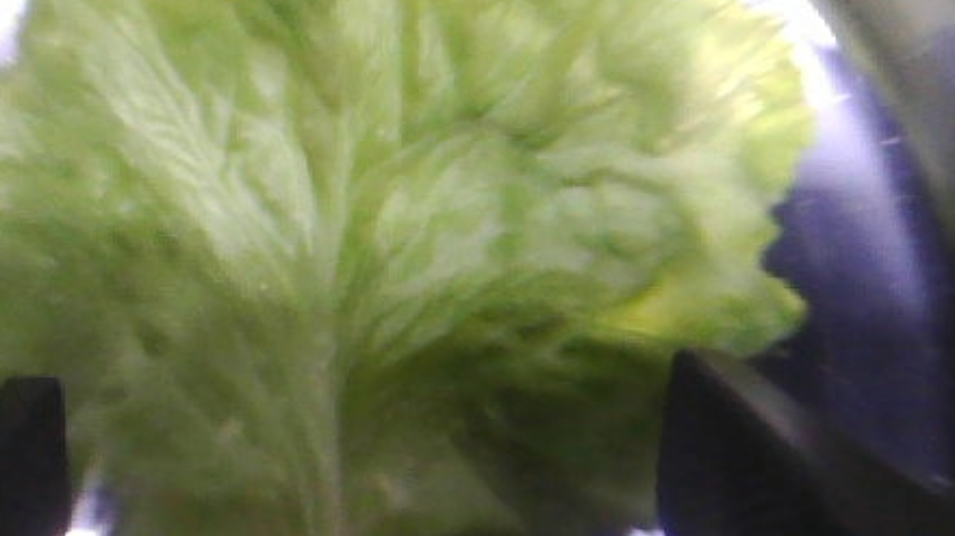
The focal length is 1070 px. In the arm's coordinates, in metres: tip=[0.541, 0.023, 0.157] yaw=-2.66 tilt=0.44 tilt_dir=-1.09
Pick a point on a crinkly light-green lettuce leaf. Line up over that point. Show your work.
Crinkly light-green lettuce leaf: at (385, 124)
Spot straight below the gripper: (360, 432)
Offset right in the picture ≈ 0.002 m
Offset up in the picture ≈ 0.034 m
Picture right, in the arm's axes = (cos(yaw), sin(yaw)) = (cos(-2.66), sin(-2.66)) = (-0.886, -0.463)
Picture up, in the arm's axes = (-sin(yaw), cos(yaw)) = (0.463, -0.886)
Move = offset right × picture right + offset up × picture up = 0.002 × (-0.886, -0.463) + 0.034 × (0.463, -0.886) = (0.014, -0.031) m
New position = tip + move = (0.541, 0.023) + (0.014, -0.031) = (0.555, -0.008) m
Length of the move = √(0.014² + (-0.031)²) = 0.034 m
Lined up before the move (within 0.02 m)? 0.034 ≥ 0.02, so no
